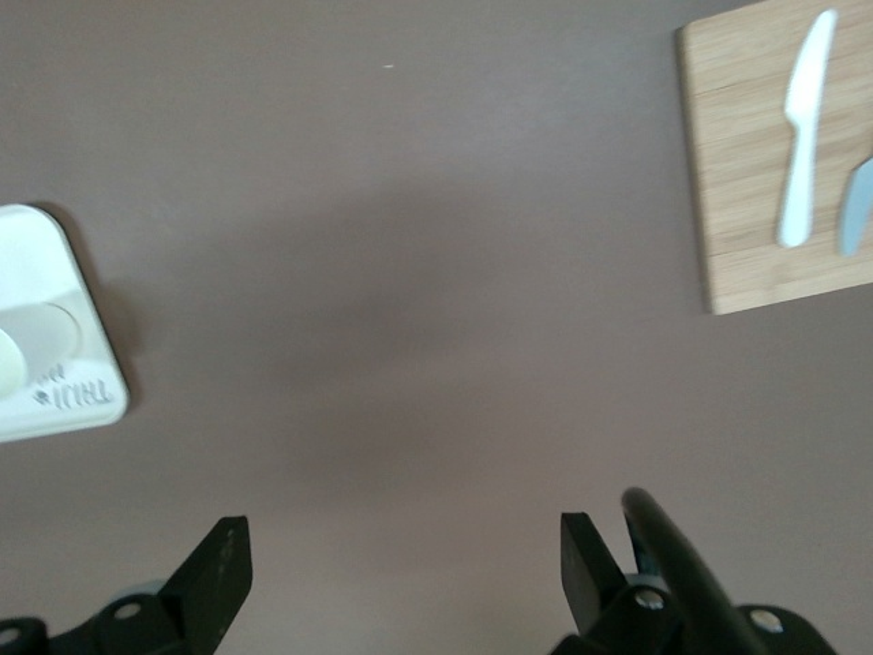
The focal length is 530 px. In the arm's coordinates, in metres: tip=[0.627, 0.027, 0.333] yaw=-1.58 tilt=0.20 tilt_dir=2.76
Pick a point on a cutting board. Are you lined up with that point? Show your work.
Cutting board: at (738, 55)
Spot straight below the gripper: (450, 286)
Error right in the image ~ 0.223 m
Error up in the image ~ 0.186 m
Image right, in the arm's axes = (cos(yaw), sin(yaw)) = (cos(-1.58), sin(-1.58)) = (-0.009, -1.000)
Image up, in the arm's axes = (-sin(yaw), cos(yaw)) = (1.000, -0.009)
Move = error right * image right + error up * image up = 0.223 * (-0.009, -1.000) + 0.186 * (1.000, -0.009) = (0.184, -0.225) m
Target = tip + move = (0.627, 0.027) + (0.184, -0.225) = (0.811, -0.198) m
Distance to move = sqrt(0.184**2 + (-0.225)**2) = 0.291 m
Lined up (within 0.02 m)? 0.291 >= 0.02, so no
